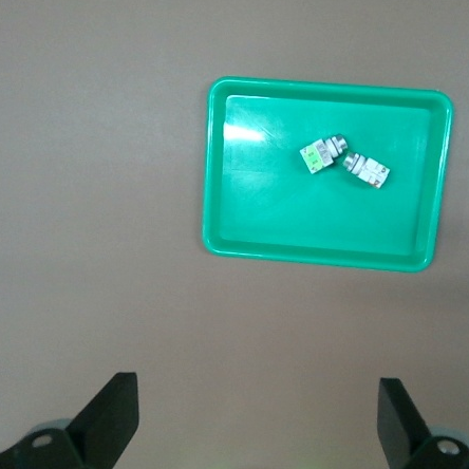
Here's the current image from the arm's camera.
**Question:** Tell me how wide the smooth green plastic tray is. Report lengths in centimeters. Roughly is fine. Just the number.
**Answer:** 34

